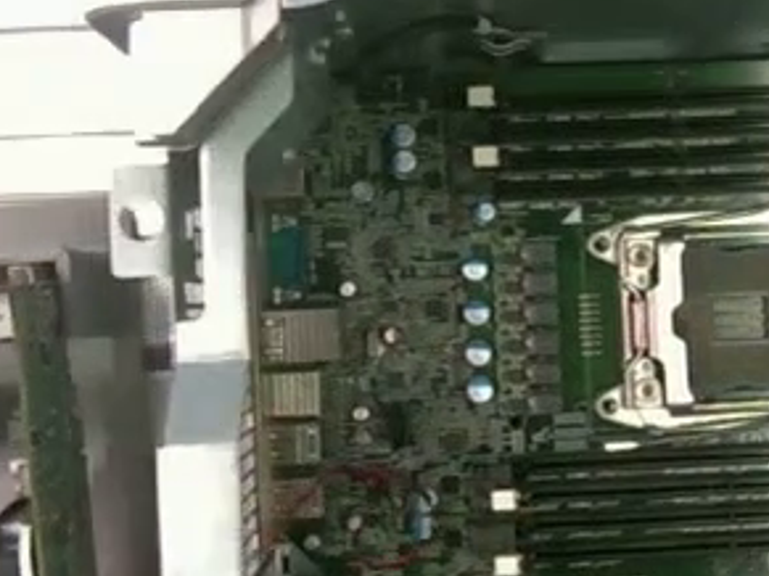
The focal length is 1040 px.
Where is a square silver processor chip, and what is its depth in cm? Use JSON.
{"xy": [735, 299], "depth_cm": 36.2}
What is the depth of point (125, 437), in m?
0.372
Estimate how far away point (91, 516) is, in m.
0.349
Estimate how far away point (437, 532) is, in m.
0.359
